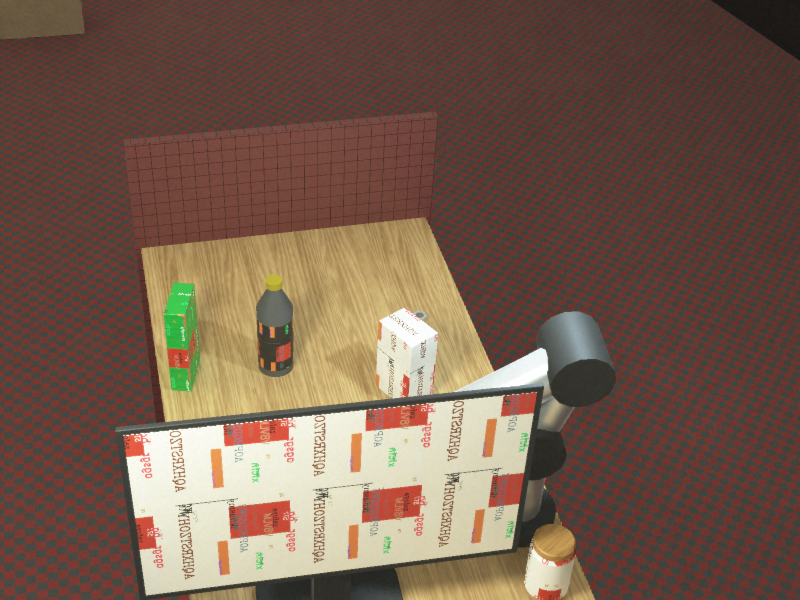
Relative to the camera, the jar at <550, 562> sits at a depth of 182 cm.
The distance from the camera to the bottle at <275, 329> is 217 cm.
From where the picture was taken, the box at <405, 355> is about 212 cm away.
Looking through the camera, point <470, 67> is about 481 cm away.
Relative to the camera, point <123, 420> sits at a depth of 324 cm.
The estimated depth of point <189, 357> from the camera is 216 cm.
A string stretched from point <123, 420> to the box at <405, 355> would measure 137 cm.
